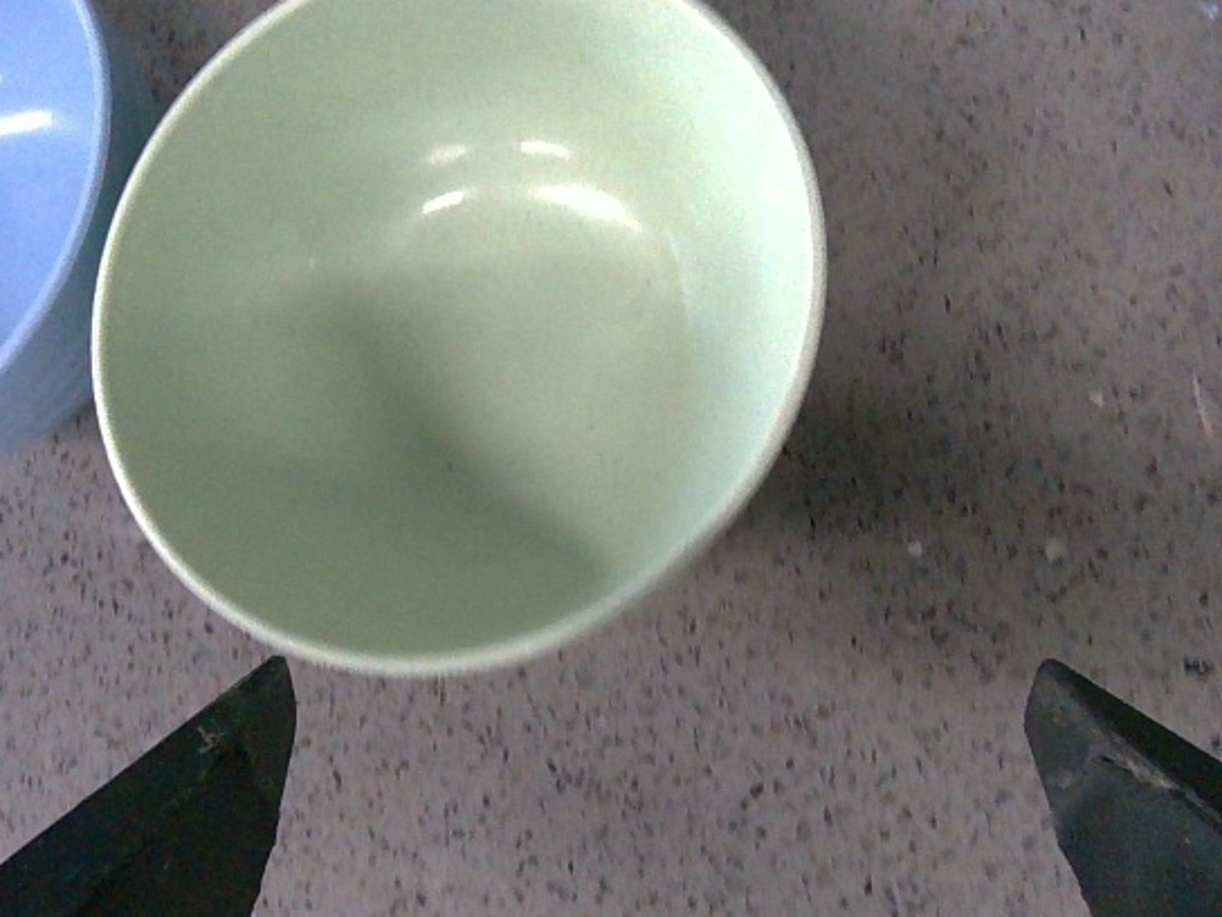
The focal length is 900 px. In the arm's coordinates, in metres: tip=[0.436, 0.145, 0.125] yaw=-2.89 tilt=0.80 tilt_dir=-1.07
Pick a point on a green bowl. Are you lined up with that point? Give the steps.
Green bowl: at (454, 302)
Spot straight below the gripper: (710, 692)
Error right in the image: about -0.058 m
Error up in the image: about 0.089 m
Image right, in the arm's axes = (cos(yaw), sin(yaw)) = (cos(-2.89), sin(-2.89)) = (-0.969, -0.249)
Image up, in the arm's axes = (-sin(yaw), cos(yaw)) = (0.249, -0.969)
Move = error right * image right + error up * image up = -0.058 * (-0.969, -0.249) + 0.089 * (0.249, -0.969) = (0.078, -0.072) m
New position = tip + move = (0.436, 0.145) + (0.078, -0.072) = (0.514, 0.073) m
Distance to move = sqrt(0.078^2 + (-0.072)^2) = 0.106 m
Lined up (within 0.02 m)? 0.106 >= 0.02, so no
